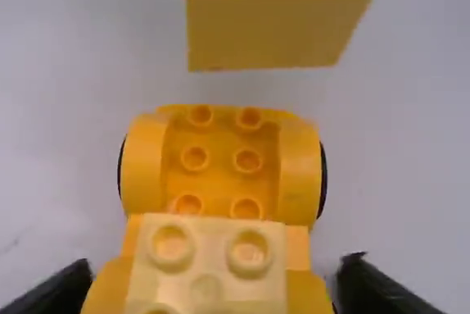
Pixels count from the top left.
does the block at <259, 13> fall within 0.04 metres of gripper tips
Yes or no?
No.
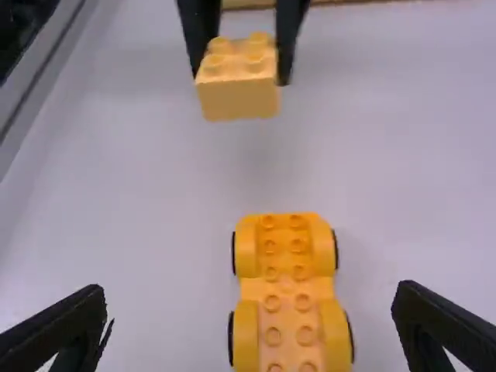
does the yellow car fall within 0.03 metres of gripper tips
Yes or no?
No.
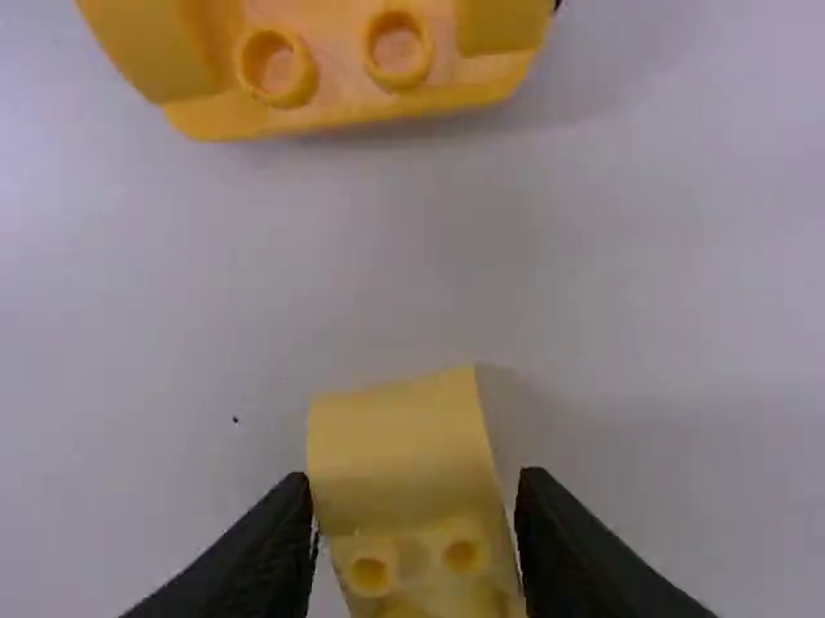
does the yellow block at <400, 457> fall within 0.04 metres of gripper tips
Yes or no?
Yes.
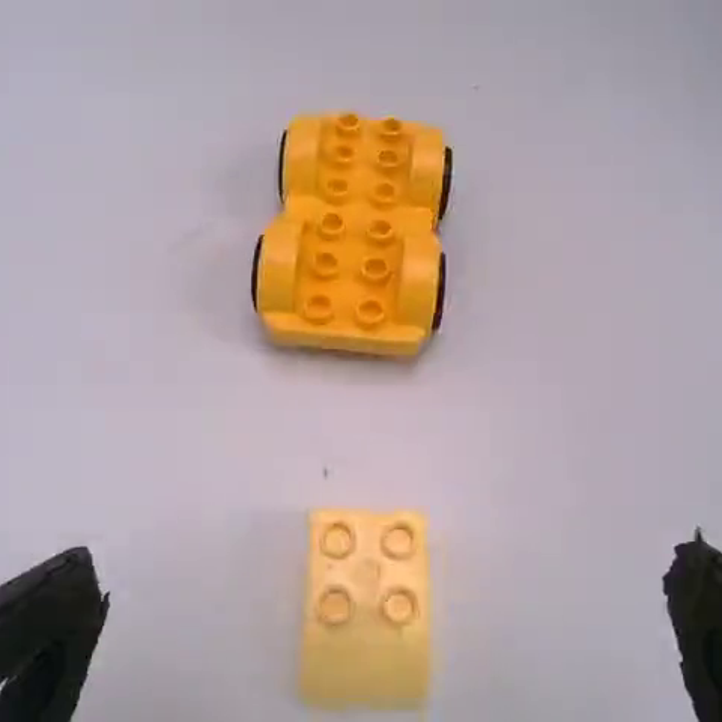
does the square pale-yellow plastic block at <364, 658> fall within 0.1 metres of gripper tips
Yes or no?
Yes.
